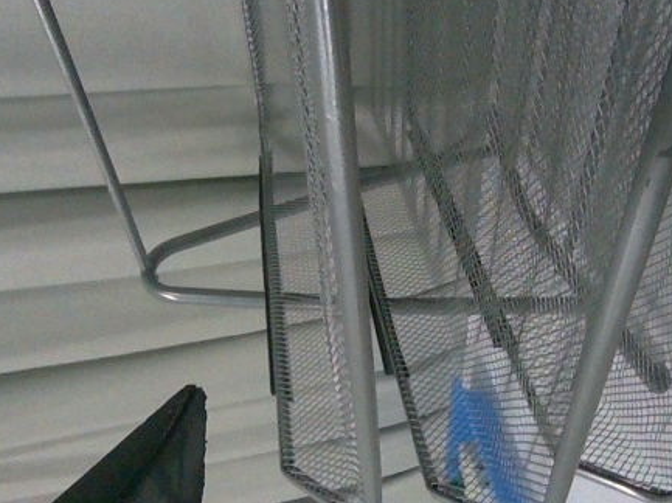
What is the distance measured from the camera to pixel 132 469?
0.263 ft

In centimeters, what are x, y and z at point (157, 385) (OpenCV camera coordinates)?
(-16.4, 12.4, 58.3)

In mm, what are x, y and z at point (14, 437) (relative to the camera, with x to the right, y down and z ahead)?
(-296, 172, 592)

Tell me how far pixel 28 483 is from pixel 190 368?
0.740 feet

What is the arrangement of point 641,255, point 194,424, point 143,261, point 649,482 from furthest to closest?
point 143,261 > point 649,482 > point 641,255 > point 194,424

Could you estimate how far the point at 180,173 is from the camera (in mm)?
449

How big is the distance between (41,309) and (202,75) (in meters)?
0.240

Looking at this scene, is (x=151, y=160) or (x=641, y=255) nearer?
(x=641, y=255)

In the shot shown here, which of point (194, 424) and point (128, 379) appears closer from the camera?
point (194, 424)

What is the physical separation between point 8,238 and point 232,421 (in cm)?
28.7

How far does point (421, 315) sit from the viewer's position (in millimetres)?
299

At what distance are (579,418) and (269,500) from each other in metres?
0.672

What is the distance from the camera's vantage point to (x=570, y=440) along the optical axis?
16.2 cm

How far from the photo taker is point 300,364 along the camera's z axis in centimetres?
28.7

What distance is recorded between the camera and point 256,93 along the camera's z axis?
1.400ft

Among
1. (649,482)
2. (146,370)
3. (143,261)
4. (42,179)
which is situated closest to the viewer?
(649,482)

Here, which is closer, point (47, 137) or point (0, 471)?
point (47, 137)

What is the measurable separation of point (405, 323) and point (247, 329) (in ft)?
0.921

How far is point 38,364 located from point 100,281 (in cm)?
10.4

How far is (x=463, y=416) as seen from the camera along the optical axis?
9.91 inches

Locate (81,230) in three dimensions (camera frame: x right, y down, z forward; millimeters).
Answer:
(-181, -15, 456)

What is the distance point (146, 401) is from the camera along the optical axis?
0.592 metres

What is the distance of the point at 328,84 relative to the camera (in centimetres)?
10.6
